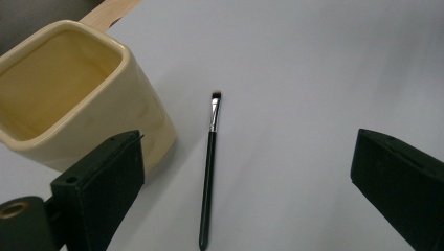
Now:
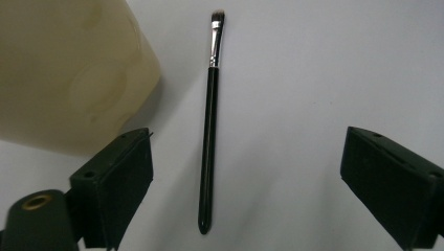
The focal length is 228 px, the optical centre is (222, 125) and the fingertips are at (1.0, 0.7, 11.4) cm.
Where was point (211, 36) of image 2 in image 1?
[211, 110]
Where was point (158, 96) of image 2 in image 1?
[173, 153]
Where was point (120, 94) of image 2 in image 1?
[150, 152]
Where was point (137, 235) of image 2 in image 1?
out of view
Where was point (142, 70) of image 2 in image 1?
[163, 135]
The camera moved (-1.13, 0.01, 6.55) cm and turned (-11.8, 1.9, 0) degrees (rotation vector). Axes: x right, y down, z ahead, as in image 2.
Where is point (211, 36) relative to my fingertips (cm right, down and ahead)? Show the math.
Match in image 1: (211, 110)
Lens distortion: small
Corrected for the turn = (211, 110) rotated by (11.8, -1.9, 0) degrees = (203, 61)
Parallax in y = 61 - 36 = 25 px
Pixels from centre = 61 - 125 = -64 px
Depth = (focal length * move down - pixels from centre * move ahead) / parallax = (228 * 0.01 - (-64) * 6.55) / 25 = (2.28 - (-419.2)) / 25 = 421.48 / 25 = 16.9 cm
Right of the camera = (x - centre x) * depth / focal length = (211 - 222) * 16.9 / 228 = -0.8 cm
Down from the camera = (y - centre y) * depth / focal length = (36 - 125) * 16.9 / 228 = -6.6 cm
Offset = (right, down, depth) - fingertips = (-0.8, -6.6, 16.9) - (1.0, 0.7, 11.4) = (-1.8, -7.3, 5.5) cm
Between the fingers? no
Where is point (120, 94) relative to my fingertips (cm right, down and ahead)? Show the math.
Match in image 1: (150, 152)
Lens distortion: small
Corrected for the turn = (150, 152) rotated by (11.8, -1.9, 0) degrees = (142, 105)
Parallax in x = 142 - 120 = 22 px
Pixels from centre = 142 - 222 = -80 px
Depth = (focal length * move right - pixels from centre * move ahead) / parallax = (228 * (-1.13) - (-80) * 6.55) / 22 = (-257.64 - (-524)) / 22 = 266.36 / 22 = 12.1 cm
Right of the camera = (x - centre x) * depth / focal length = (120 - 222) * 12.1 / 228 = -5.4 cm
Down from the camera = (y - centre y) * depth / focal length = (94 - 125) * 12.1 / 228 = -1.6 cm
Offset = (right, down, depth) - fingertips = (-5.4, -1.6, 12.1) - (1.0, 0.7, 11.4) = (-6.4, -2.3, 0.7) cm
Between the fingers? no
